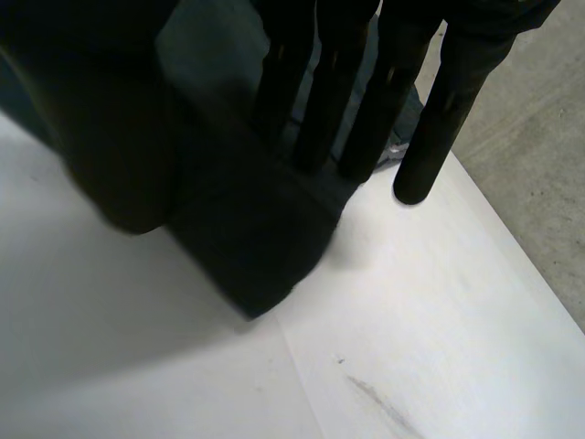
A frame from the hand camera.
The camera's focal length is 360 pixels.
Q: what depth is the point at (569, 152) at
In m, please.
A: about 0.506 metres
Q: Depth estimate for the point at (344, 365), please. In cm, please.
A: about 13.3 centimetres
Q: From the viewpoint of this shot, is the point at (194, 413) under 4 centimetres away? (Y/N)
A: N
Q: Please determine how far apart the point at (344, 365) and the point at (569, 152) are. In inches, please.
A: about 21.6 inches
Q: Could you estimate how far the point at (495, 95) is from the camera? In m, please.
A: about 0.572 metres
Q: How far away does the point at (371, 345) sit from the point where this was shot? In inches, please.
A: about 5.9 inches
